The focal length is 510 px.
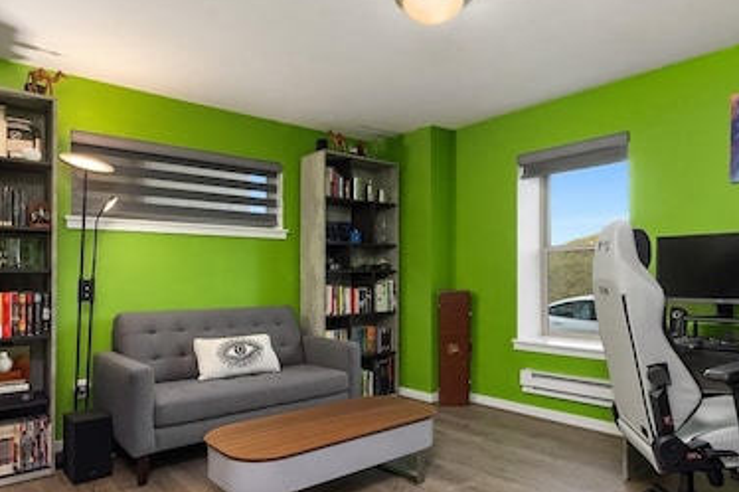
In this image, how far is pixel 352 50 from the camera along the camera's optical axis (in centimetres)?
309

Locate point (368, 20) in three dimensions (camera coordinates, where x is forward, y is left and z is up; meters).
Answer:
(2.72, -0.01, 1.15)

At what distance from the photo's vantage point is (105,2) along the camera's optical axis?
2655 millimetres

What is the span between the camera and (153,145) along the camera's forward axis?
3775 millimetres

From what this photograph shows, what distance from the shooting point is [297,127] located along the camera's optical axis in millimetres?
4551

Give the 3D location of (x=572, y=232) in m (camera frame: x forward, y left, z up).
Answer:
(3.87, -1.60, 0.10)

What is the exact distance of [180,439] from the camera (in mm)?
2819

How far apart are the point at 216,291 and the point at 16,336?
1360 mm

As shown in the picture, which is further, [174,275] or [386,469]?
[174,275]

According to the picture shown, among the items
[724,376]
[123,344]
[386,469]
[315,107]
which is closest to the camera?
[724,376]

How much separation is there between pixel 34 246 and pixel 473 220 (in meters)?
3.17

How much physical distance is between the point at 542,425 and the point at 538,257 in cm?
132

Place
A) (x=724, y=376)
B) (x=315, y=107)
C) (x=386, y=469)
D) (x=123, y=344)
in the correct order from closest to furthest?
(x=724, y=376), (x=386, y=469), (x=123, y=344), (x=315, y=107)

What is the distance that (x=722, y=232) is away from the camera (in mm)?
2839

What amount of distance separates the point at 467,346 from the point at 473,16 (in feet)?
8.51

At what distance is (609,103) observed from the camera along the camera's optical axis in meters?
3.49

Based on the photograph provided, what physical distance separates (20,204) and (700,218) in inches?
156

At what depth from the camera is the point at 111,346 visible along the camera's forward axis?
349 cm

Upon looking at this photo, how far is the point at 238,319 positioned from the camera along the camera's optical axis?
12.4 feet

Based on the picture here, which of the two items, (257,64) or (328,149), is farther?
(328,149)

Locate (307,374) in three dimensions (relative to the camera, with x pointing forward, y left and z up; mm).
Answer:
(3434, 409, -887)

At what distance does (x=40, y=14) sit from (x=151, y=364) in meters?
2.00

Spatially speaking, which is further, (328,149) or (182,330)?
(328,149)
